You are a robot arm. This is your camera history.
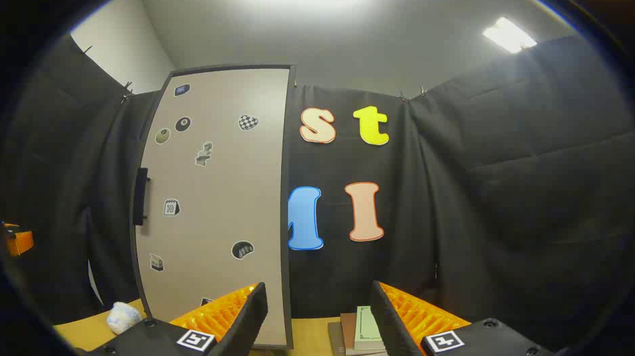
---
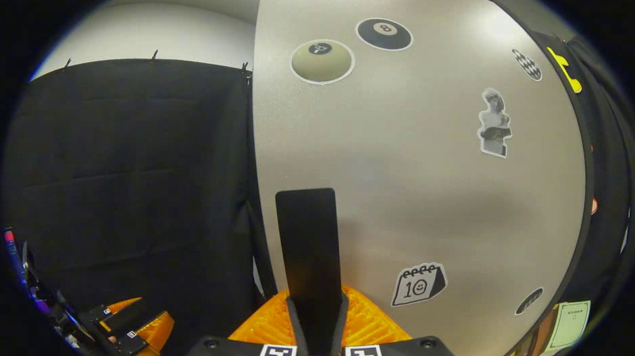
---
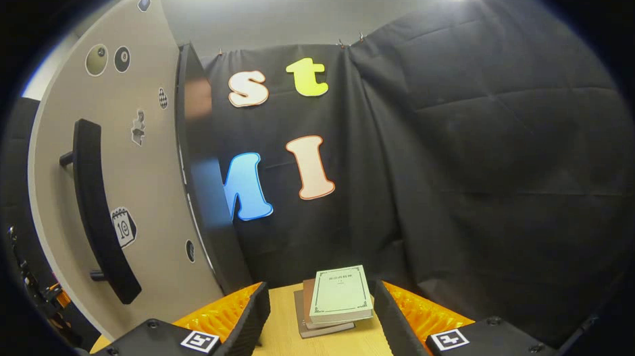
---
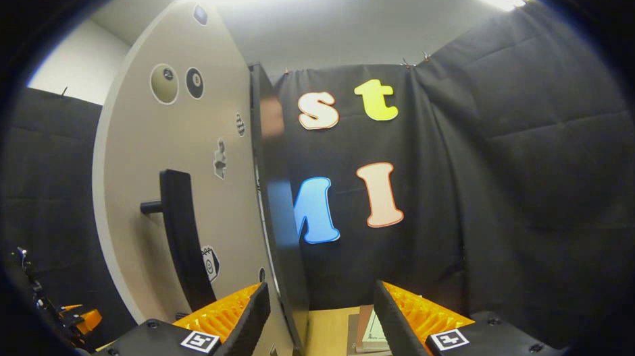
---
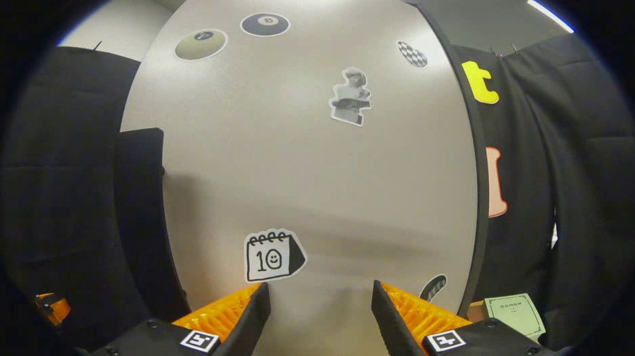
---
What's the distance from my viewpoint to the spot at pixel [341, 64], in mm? 158 millimeters
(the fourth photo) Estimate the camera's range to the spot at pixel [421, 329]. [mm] 70 millimeters
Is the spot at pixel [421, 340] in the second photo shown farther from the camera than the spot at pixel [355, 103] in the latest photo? Nope
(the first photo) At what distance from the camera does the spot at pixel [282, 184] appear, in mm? 443 millimeters
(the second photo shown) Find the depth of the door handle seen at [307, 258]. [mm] 107 millimeters
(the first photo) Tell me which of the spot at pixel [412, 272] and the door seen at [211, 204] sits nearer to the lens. The door seen at [211, 204]
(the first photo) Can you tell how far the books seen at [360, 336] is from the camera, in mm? 415 millimeters
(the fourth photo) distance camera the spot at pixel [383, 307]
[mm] 107 millimeters
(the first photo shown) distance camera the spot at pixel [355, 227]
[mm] 973 millimeters
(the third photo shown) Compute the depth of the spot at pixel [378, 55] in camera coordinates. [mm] 801 millimeters
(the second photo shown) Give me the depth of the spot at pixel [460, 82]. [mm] 124 millimeters
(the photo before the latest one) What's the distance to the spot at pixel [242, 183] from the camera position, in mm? 332 millimeters
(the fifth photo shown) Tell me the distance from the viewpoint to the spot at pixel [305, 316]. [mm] 143 millimeters
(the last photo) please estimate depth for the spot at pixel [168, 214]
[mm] 125 millimeters
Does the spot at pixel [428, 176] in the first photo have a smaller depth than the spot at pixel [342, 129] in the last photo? Nope
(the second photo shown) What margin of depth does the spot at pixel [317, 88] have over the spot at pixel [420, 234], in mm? 21 millimeters
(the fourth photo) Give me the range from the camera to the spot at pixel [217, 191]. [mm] 251 millimeters
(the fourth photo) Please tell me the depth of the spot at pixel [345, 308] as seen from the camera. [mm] 678 millimeters
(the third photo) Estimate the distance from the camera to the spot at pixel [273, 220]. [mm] 781 millimeters
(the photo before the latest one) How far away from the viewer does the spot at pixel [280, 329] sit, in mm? 331 millimeters
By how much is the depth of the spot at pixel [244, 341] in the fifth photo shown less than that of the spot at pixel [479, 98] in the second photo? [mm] 46 millimeters
